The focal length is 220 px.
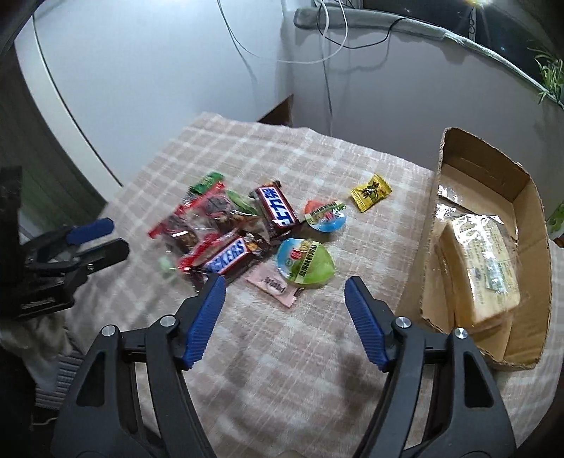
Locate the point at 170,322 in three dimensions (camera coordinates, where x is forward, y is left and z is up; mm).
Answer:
(69, 43, -38)

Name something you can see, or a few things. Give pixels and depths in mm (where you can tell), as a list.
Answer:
- pink sachet (273,285): 185 mm
- yellow sachet (370,191): 221 mm
- blue-rimmed jelly cup (326,215): 199 mm
- cardboard box (529,197)
- green jelly cup (307,264): 178 mm

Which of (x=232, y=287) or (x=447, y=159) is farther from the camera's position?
(x=447, y=159)

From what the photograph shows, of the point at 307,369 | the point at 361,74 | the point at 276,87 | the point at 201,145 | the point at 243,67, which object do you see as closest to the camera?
the point at 307,369

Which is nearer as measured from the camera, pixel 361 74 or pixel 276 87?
pixel 361 74

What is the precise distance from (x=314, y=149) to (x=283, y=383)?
10.65 inches

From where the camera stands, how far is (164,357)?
0.052m

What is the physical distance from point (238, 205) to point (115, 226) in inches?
8.23

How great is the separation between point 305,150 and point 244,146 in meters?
0.092

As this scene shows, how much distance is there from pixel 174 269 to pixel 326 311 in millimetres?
157

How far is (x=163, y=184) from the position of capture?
28.6 cm

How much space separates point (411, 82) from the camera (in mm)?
421

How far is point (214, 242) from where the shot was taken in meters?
0.202

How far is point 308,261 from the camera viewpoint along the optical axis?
0.585 feet

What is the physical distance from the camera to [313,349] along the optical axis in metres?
0.151

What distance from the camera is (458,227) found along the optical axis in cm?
15.3

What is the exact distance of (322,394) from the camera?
12.8 centimetres

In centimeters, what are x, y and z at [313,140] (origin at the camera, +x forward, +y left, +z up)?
(29.3, -4.3, 11.8)
